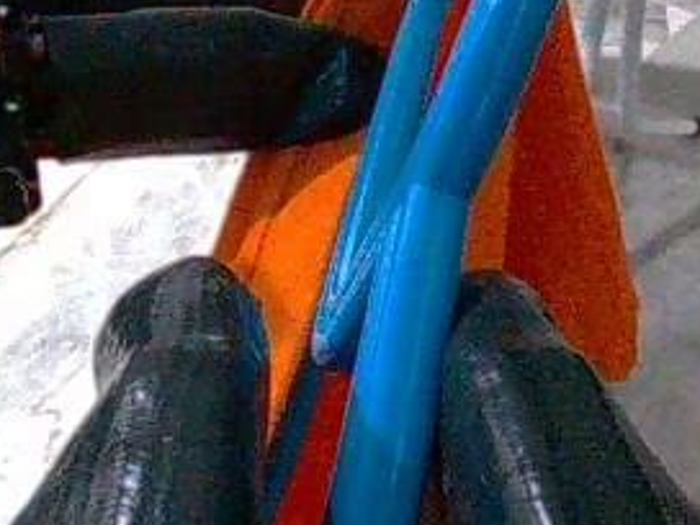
From the viewpoint of this photo, pixel <168, 374> is 73 mm away.
The distance between the camera and pixel <122, 348> comes out to 82 mm.
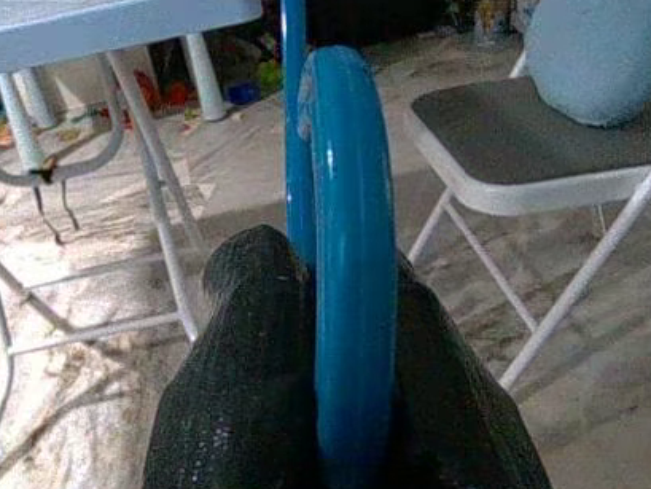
From the viewpoint of this photo, pixel <432, 150> is 979 mm away.
The distance between the camera and pixel <72, 470> comes out to 1028 mm.
